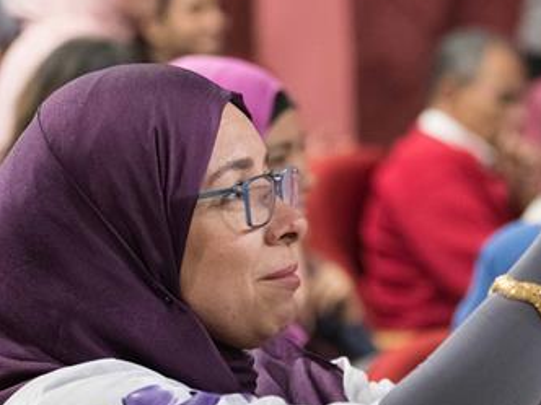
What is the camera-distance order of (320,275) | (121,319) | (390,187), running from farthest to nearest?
(390,187), (320,275), (121,319)

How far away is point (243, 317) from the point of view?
149 centimetres

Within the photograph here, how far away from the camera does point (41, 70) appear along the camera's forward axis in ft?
9.51

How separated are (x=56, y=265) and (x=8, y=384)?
94 millimetres

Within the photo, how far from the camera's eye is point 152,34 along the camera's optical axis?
12.5ft

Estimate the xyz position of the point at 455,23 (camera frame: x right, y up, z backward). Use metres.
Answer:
(0.58, 0.56, -6.13)

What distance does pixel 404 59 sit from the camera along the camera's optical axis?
20.3 feet

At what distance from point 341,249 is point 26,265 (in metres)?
2.91

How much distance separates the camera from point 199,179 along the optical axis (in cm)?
147

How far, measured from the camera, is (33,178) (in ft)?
4.83

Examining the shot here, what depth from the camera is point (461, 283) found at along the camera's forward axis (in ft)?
13.6

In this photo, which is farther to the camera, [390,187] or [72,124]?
[390,187]

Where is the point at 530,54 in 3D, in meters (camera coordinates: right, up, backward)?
(0.76, 0.43, -5.74)

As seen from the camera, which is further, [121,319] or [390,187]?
[390,187]

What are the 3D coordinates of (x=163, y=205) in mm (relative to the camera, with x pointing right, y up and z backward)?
(-79, -2, -1466)

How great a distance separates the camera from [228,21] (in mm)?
6382

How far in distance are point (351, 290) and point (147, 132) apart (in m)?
2.03

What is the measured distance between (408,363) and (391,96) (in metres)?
4.03

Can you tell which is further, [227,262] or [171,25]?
[171,25]

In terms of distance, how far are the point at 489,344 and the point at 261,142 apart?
297mm

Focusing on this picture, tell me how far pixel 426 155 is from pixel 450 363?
3.03 m

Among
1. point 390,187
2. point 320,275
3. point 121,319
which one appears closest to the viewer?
point 121,319

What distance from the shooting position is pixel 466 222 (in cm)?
430
